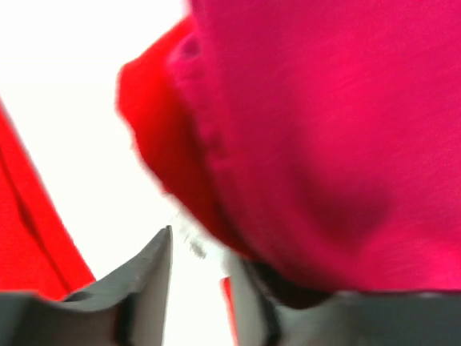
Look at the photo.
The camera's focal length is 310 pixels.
the red cloth @ (10, 242) left/right of gripper: left
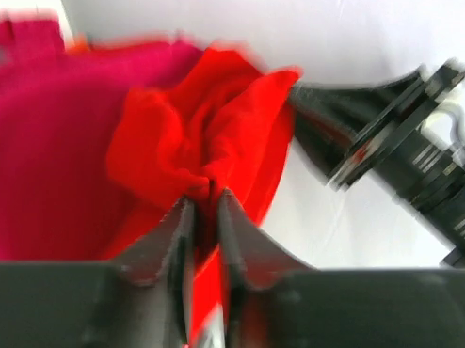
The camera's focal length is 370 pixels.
the cloth @ (7, 150) left/right of gripper: left
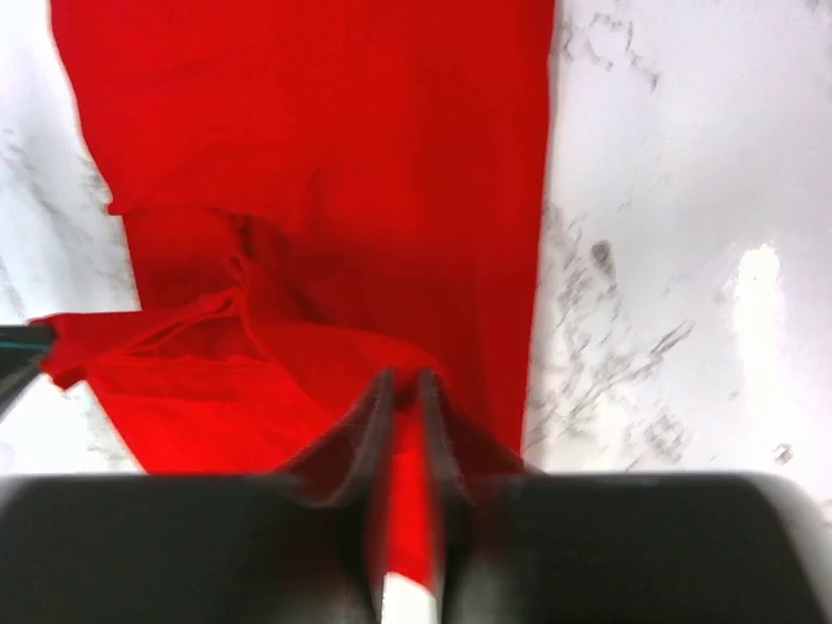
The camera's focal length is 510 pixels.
the red cloth @ (321, 168) left/right of gripper: left
